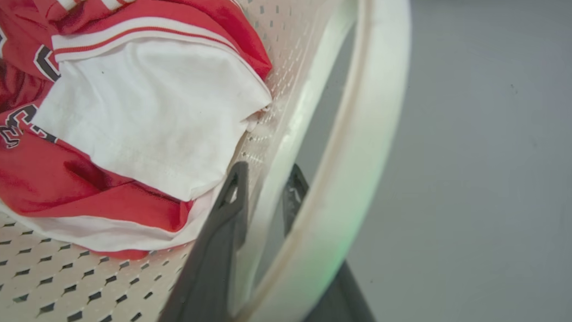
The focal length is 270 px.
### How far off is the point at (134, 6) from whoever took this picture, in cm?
18.5 cm

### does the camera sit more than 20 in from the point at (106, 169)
no

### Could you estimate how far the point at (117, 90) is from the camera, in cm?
18.6 cm

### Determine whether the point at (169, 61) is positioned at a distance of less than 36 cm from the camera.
yes

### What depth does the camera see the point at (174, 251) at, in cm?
20.6 cm

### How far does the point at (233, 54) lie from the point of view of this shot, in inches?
7.9 in

